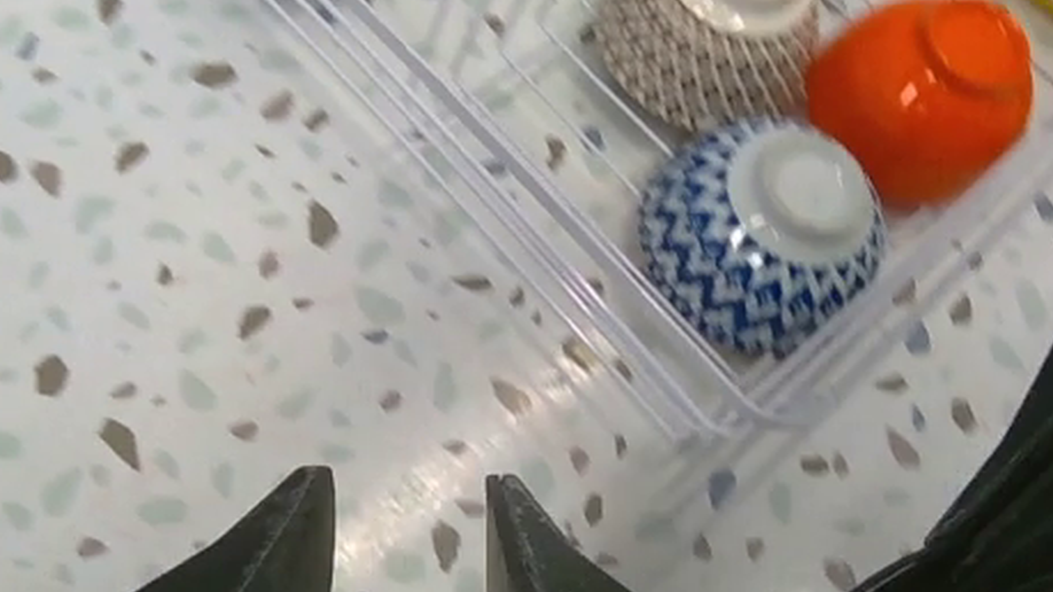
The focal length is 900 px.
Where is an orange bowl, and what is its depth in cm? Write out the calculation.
Pixel: (925, 88)
Opposite edges: (866, 18), (994, 159)
Size in the image = √((994 − 866)² + (159 − 18)²) = 190 px
True size ≈ 9.2 cm
Distance from the camera = focal length × true size / size in the image = 900 × 9.2 / 190 = 43.6 cm
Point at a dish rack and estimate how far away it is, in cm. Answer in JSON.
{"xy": [455, 26], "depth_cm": 48.6}
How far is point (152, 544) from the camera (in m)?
0.373
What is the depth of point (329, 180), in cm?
44.4
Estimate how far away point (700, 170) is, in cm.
39.5
